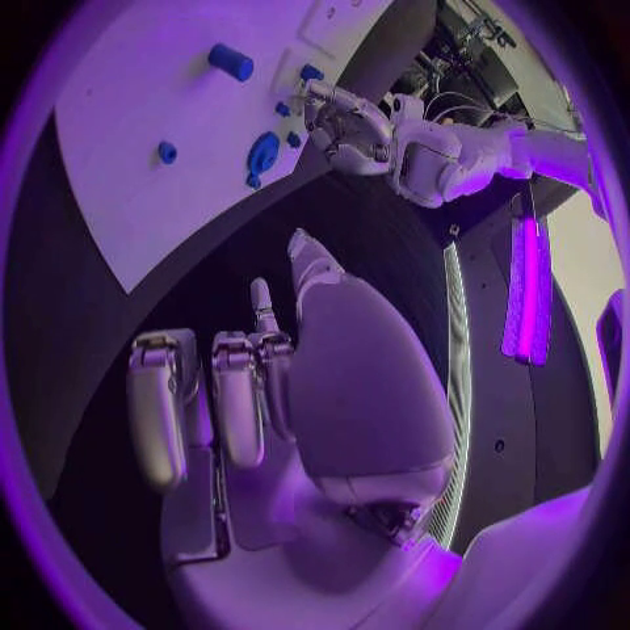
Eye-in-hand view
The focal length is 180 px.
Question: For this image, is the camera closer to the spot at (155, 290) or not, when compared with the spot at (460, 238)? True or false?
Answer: true

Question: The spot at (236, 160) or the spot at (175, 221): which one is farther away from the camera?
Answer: spot at (236, 160)

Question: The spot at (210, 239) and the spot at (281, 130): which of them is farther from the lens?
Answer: spot at (210, 239)

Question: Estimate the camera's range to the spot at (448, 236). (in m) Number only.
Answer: 2.229

